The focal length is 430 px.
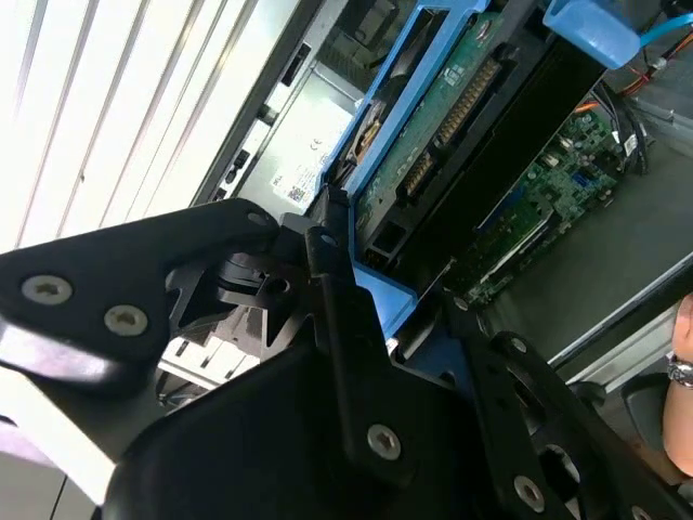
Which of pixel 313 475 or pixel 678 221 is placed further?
pixel 678 221

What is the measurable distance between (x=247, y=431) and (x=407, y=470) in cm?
2.4

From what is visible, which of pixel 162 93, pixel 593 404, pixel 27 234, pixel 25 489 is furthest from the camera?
pixel 25 489

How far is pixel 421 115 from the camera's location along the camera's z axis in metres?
0.135

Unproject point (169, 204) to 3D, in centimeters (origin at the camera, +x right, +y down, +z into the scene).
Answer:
(-20.3, -6.2, 49.7)

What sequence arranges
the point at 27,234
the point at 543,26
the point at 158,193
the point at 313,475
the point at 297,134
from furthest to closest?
the point at 27,234 → the point at 158,193 → the point at 297,134 → the point at 543,26 → the point at 313,475

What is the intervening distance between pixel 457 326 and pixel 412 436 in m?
0.050

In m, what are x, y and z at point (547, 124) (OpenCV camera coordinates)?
(0.052, -0.034, 0.109)

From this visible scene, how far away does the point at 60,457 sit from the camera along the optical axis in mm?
62

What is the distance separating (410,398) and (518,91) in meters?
0.079

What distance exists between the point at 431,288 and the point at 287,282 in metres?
0.047

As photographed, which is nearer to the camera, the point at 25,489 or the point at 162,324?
the point at 162,324

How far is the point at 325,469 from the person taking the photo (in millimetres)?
63

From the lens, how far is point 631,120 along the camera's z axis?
1.185ft

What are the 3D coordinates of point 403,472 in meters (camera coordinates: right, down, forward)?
(0.009, 0.031, 0.062)

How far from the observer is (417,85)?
142 mm

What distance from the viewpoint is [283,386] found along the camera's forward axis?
0.073 metres

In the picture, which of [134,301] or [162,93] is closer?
[134,301]

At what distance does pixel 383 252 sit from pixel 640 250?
1.159 ft

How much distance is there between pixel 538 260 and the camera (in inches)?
19.63

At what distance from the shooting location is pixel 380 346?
8.4 centimetres

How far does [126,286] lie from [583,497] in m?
0.098

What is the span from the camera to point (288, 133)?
28.9 centimetres
